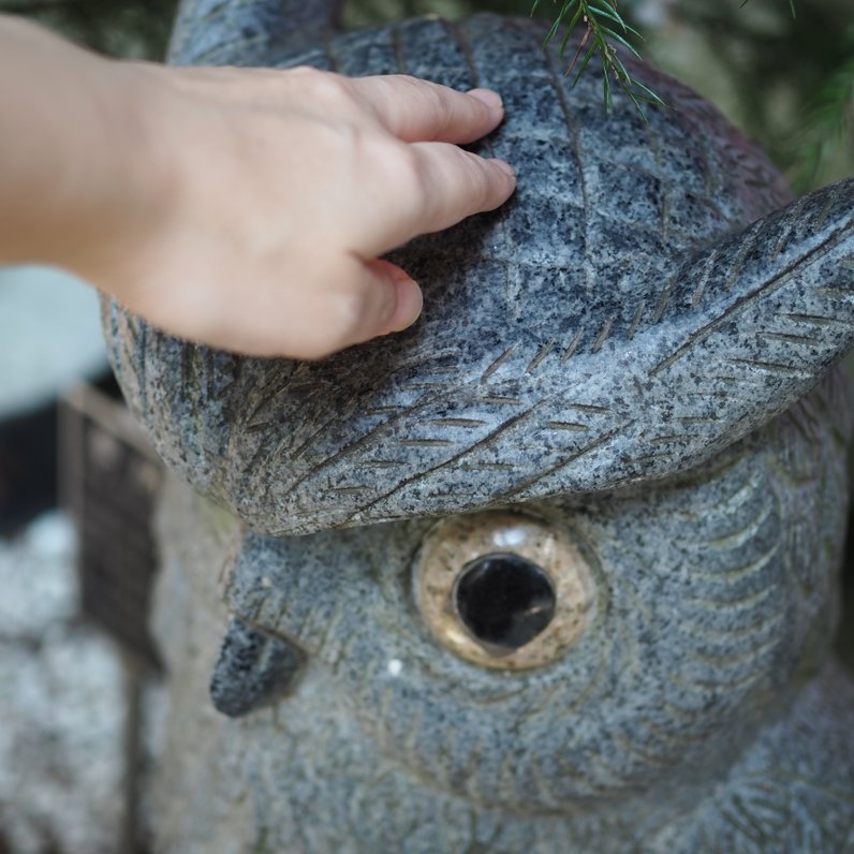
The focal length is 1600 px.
**Question:** Estimate the golden eye ring's real width, not how big it looks in the image. Round it. Spell it out.
**Answer:** three inches

**Question:** 3 inches: is the black pupil wider than that? Write 1 for yes and 0 for no.
**Answer:** 0

**Question:** Report the depth value at the black pupil. Round it. Spell it out.
**Answer:** twenty-five inches

